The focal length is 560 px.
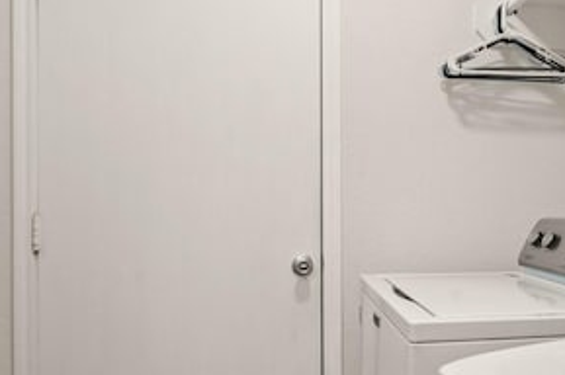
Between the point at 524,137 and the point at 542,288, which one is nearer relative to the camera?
the point at 542,288

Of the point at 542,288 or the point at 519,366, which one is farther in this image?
the point at 542,288

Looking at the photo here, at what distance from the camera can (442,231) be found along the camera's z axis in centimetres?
187

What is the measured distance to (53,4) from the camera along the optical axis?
1.89 metres

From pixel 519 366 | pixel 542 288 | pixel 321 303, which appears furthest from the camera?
pixel 321 303

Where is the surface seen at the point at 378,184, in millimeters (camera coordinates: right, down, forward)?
(333, -9, 1884)

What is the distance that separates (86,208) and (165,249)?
0.85ft

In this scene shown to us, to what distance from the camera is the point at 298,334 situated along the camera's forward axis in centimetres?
185

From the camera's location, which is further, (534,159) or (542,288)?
(534,159)

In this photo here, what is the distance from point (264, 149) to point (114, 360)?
80cm

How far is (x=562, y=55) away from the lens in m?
1.90

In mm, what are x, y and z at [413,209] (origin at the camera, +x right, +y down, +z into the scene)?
(457, 78, 1881)

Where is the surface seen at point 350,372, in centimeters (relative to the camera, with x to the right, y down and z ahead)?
(24, 62, 184)

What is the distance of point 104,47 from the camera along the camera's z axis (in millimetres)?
1891

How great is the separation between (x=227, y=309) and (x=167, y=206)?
0.38 meters

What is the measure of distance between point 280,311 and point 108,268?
54 centimetres

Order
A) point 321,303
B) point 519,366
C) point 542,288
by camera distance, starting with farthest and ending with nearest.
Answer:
point 321,303 → point 542,288 → point 519,366

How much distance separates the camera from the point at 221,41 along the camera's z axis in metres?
1.90

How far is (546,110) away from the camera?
1894 mm

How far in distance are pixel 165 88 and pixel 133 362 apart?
0.86 meters

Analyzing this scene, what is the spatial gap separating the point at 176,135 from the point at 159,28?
0.34 metres

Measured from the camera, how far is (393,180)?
1887 millimetres

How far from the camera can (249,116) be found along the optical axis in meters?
1.89
